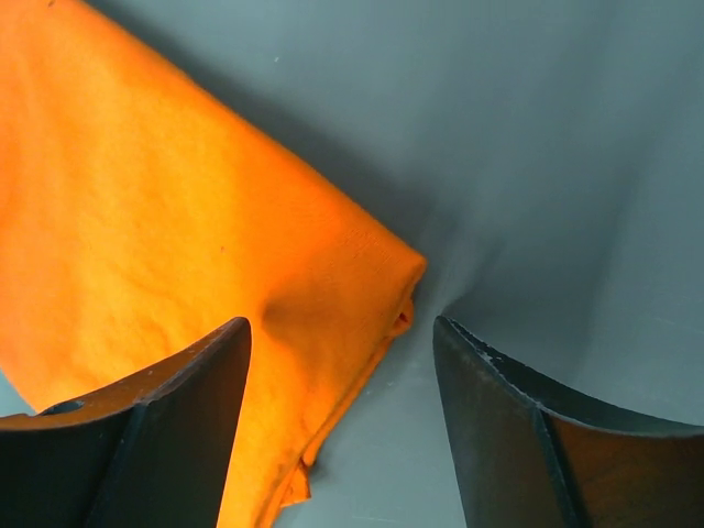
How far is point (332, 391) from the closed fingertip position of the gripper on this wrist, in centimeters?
2.6

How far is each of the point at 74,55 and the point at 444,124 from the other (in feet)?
0.483

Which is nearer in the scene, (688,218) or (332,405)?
(688,218)

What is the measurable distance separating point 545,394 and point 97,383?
203 mm

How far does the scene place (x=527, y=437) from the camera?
0.073 m

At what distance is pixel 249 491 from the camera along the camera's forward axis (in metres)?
0.181

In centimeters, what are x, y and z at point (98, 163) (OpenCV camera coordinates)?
(-10.5, -4.3, 17.7)

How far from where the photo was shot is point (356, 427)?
176 millimetres

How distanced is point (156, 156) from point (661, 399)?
18.9 cm

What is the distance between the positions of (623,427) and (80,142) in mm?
206

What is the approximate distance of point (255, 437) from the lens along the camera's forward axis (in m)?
0.170

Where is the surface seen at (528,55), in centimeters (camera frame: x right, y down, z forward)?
(5.0, -6.0, 12.0)

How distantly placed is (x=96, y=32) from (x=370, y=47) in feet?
0.359

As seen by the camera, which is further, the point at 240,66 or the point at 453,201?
the point at 240,66

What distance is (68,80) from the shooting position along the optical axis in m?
0.171

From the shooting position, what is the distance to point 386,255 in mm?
135

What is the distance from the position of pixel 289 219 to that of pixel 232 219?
24 mm

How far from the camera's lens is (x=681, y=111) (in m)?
0.109

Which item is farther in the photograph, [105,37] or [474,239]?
[105,37]

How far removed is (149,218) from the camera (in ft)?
0.567

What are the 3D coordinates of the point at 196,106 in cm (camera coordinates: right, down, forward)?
(-5.6, -5.8, 15.3)

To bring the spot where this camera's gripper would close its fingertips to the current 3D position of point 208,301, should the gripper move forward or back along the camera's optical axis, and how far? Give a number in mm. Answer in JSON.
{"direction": "forward", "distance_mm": 21}

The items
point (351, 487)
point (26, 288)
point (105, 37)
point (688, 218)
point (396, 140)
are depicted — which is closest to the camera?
point (688, 218)

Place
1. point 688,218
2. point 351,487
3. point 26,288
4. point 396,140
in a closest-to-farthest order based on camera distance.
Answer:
point 688,218
point 396,140
point 351,487
point 26,288

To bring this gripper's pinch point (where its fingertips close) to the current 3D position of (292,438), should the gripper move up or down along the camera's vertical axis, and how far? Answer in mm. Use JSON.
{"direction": "down", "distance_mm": 46}

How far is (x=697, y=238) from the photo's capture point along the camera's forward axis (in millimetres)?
113

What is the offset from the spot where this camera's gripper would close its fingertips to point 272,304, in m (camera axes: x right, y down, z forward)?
(-0.025, -0.007, 0.008)
